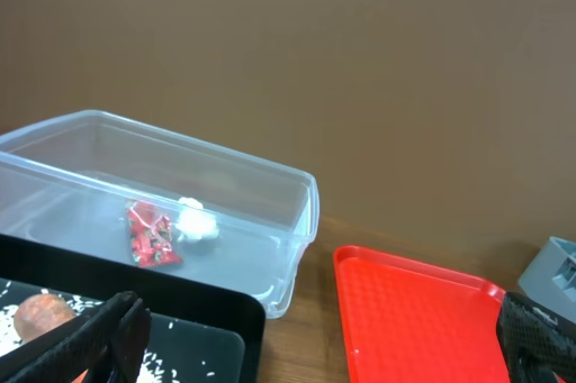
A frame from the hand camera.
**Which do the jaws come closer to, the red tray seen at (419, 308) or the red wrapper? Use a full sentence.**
Between the red tray and the red wrapper, the end effector is closest to the red wrapper.

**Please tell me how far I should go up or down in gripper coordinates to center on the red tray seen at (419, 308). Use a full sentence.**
The TCP, moving up or down in the gripper frame to center on the red tray seen at (419, 308), needs to go 29.0 cm down.

